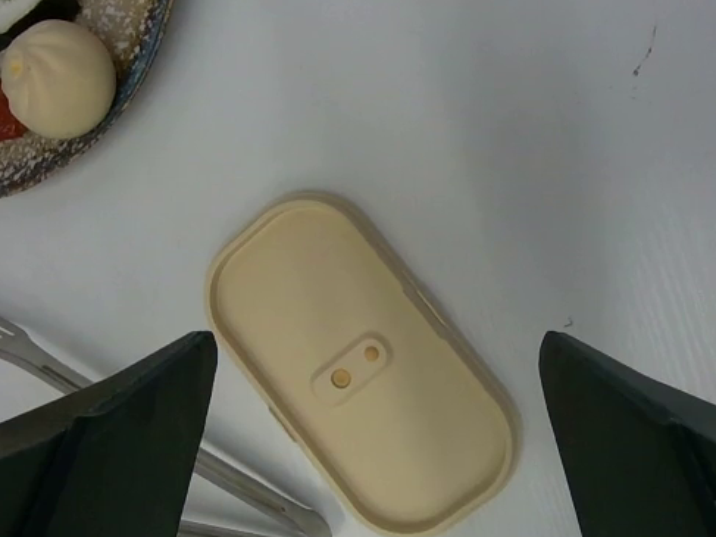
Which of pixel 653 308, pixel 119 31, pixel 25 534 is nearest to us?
pixel 25 534

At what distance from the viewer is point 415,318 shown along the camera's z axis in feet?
0.946

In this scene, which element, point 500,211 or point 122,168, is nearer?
point 500,211

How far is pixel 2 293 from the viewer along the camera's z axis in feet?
1.174

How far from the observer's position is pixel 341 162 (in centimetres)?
29.8

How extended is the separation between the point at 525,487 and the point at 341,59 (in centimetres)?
23.6

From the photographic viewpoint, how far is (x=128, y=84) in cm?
30.3

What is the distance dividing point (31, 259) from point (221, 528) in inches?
7.66

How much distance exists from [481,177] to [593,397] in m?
0.182

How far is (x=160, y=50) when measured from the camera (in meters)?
0.318

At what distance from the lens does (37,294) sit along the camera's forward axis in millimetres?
351

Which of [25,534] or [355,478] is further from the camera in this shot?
[355,478]

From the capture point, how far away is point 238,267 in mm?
307

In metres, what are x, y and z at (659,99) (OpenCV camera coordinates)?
(0.138, -0.078, 0.257)

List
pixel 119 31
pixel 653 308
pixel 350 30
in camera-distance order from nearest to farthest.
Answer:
pixel 653 308
pixel 350 30
pixel 119 31

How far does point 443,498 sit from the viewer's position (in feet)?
0.954

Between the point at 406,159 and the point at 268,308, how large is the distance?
105 mm

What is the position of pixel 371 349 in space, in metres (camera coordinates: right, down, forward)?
(0.007, 0.041, 0.294)

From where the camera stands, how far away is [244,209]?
31.3 centimetres

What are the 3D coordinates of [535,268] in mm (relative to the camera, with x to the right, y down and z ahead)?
(87, 0, 277)

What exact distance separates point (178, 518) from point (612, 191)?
229 mm

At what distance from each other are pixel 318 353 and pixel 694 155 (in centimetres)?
20.4

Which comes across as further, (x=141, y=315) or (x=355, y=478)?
(x=141, y=315)
